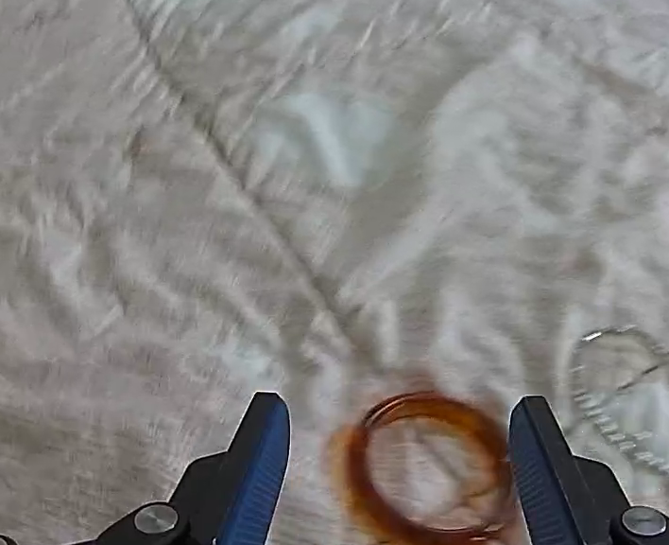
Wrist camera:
Need depth of pixel column 446, row 228 from the camera. ~12.3in.
Need the camera-distance difference: pixel column 350, row 124 minus pixel column 322, row 291. ~2.8in.
How far is pixel column 572, row 393 from where the picture was taken? ~10.2in.
Judging by depth only, is pixel column 596, row 305 nearer to the viewer than pixel column 589, row 437? Write 1 for yes and 0 for no. 0
What's the distance to pixel column 32, row 225 from the camera position? ~12.0in.
